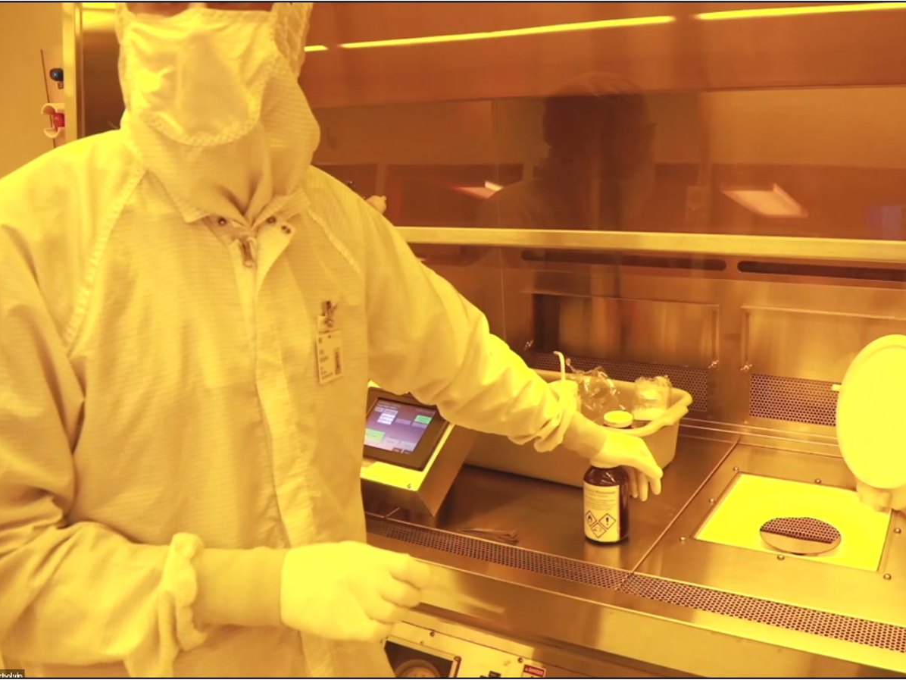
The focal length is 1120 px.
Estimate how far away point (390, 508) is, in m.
1.83
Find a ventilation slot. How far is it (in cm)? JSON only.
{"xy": [870, 274], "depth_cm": 190.7}
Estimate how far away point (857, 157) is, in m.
1.71
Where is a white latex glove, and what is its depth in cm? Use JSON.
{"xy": [349, 590], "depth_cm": 125.1}
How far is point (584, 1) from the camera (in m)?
1.65
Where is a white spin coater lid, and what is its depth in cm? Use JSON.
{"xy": [892, 412], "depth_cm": 172.2}
